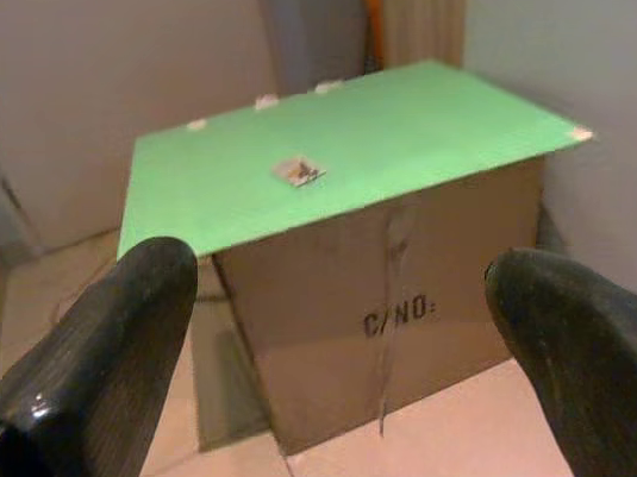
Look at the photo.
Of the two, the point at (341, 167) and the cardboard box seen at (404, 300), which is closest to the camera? the point at (341, 167)
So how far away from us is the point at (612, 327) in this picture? 6.9 centimetres
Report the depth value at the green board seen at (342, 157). 66.7 centimetres
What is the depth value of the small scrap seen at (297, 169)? 65.9 centimetres
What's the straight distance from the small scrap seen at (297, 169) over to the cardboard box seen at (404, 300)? 26.3 centimetres
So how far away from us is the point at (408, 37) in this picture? 119.1 centimetres
